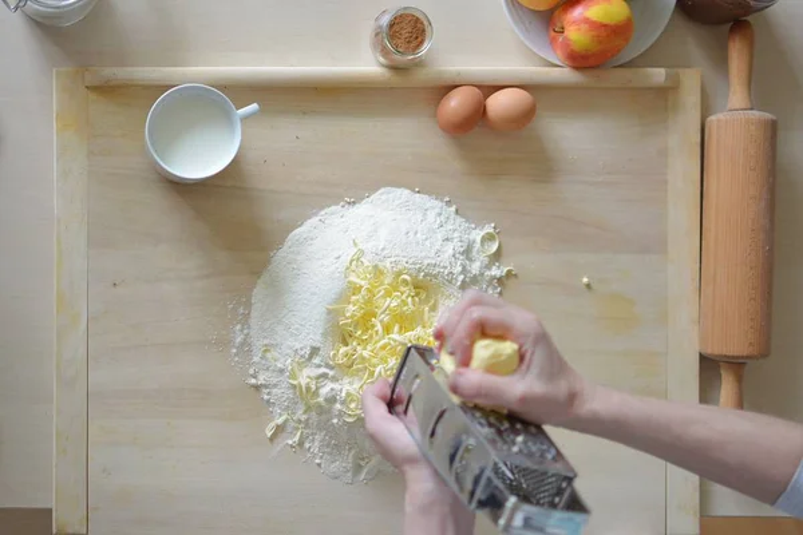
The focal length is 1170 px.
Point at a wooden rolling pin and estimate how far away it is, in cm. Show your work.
Position in the image: (738, 226)
Edges: (732, 405), (743, 20)
Apparent span = sqrt((743 - 732)^2 + (405 - 20)^2) = 385 px
Real span: about 39.1 cm
Distance from the camera = focal length * real span / apparent span = 1170 * 39.1 / 385 = 118.8 cm
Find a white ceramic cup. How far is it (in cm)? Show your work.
Position in the image: (194, 133)
Edges: (151, 158), (257, 104)
Apparent span = sqrt((257 - 151)^2 + (158 - 104)^2) = 119 px
Real span: about 11.6 cm
Distance from the camera = focal length * real span / apparent span = 1170 * 11.6 / 119 = 114.1 cm
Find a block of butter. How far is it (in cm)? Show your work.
Position in the image: (482, 361)
Edges: (435, 375), (518, 351)
Apparent span = sqrt((518 - 435)^2 + (375 - 351)^2) = 86 px
Real span: about 7.3 cm
Distance from the camera = focal length * real span / apparent span = 1170 * 7.3 / 86 = 99.3 cm
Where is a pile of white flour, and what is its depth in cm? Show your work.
Position in the image: (324, 286)
Edges: (273, 439), (420, 195)
Apparent span = sqrt((420 - 273)^2 + (439 - 195)^2) = 285 px
Real span: about 28.8 cm
Distance from the camera = focal length * real span / apparent span = 1170 * 28.8 / 285 = 118.2 cm
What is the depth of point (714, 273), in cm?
119.5
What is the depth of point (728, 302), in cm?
118.8
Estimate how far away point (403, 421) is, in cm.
105.7
